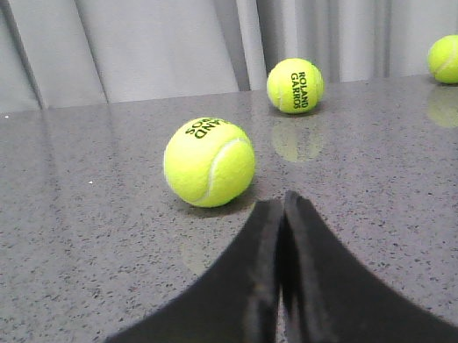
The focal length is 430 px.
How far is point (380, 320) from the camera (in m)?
0.063
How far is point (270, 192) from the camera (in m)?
0.348
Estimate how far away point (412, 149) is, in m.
0.405
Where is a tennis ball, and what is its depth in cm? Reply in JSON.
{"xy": [209, 158], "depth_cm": 30.2}
